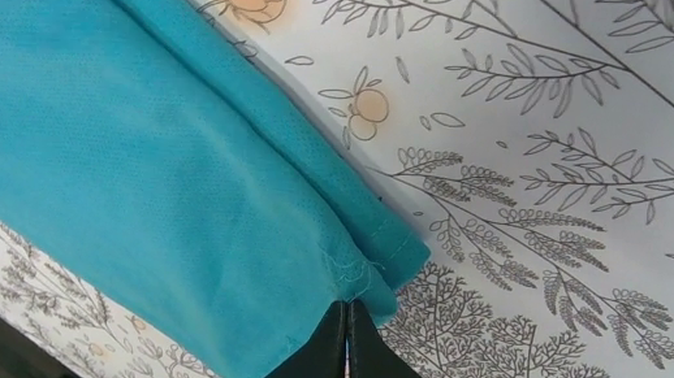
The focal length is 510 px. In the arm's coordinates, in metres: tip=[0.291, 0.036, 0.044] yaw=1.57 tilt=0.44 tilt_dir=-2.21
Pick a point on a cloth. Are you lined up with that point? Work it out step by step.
Cloth: at (104, 122)
Where the gripper would land: (362, 284)
Error right in the image ≈ -0.091 m
Error up in the image ≈ 0.039 m
Image right, in the arm's axes = (cos(yaw), sin(yaw)) = (cos(1.57), sin(1.57)) = (0.001, 1.000)
Image up, in the arm's axes = (-sin(yaw), cos(yaw)) = (-1.000, 0.001)
Move = error right · image right + error up · image up = -0.091 · (0.001, 1.000) + 0.039 · (-1.000, 0.001) = (-0.039, -0.091) m
Goal = tip + move = (0.291, 0.036) + (-0.039, -0.091) = (0.252, -0.055) m
Length of the move = √((-0.039)² + (-0.091)²) = 0.099 m
Lined up (within 0.02 m)? 0.099 ≥ 0.02, so no
